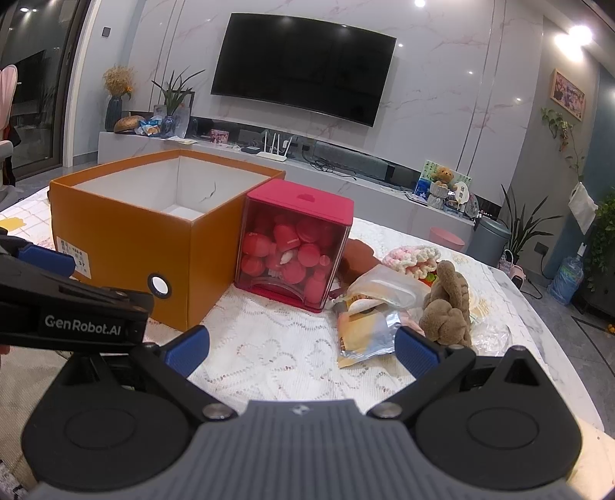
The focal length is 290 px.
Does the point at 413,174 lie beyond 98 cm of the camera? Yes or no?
yes

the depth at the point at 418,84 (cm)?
roughly 157.7 cm

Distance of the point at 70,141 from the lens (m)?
roughly 1.673 m

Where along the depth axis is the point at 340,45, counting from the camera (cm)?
roughly 147.5 cm

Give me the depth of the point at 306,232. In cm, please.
roughly 30.7 cm

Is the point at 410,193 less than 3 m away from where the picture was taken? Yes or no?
yes

